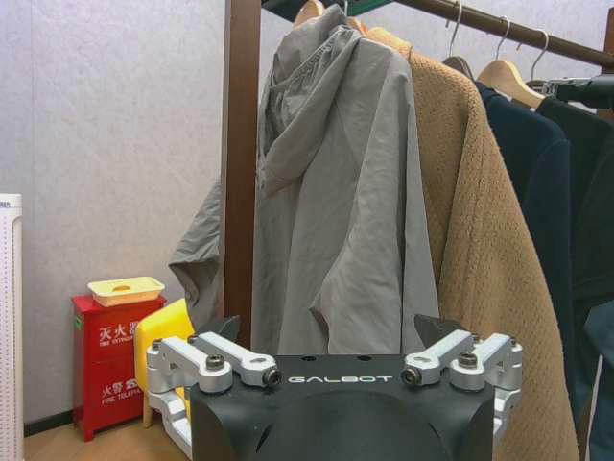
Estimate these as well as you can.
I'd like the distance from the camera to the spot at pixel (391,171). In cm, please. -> about 29.7 centimetres
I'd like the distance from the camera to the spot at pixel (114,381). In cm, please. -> about 120.4 centimetres
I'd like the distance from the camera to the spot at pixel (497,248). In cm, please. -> about 28.1 centimetres
